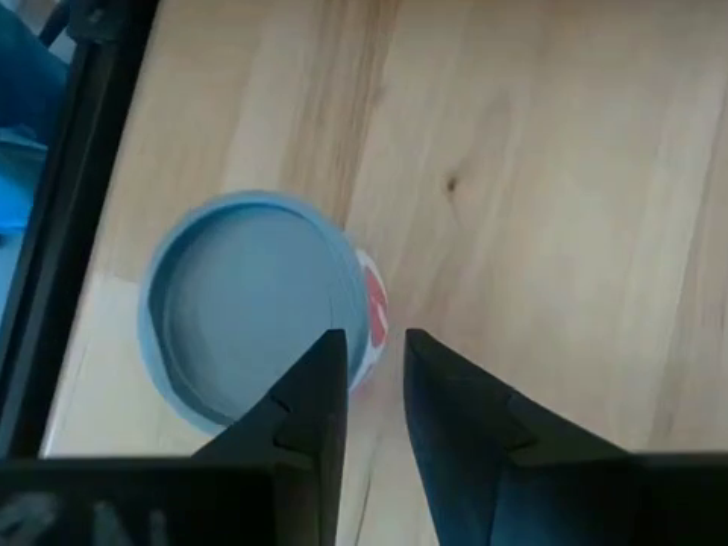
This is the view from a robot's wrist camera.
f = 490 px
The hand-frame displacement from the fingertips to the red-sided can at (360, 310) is 0.5 cm left, 0.7 cm up and 0.7 cm forward.
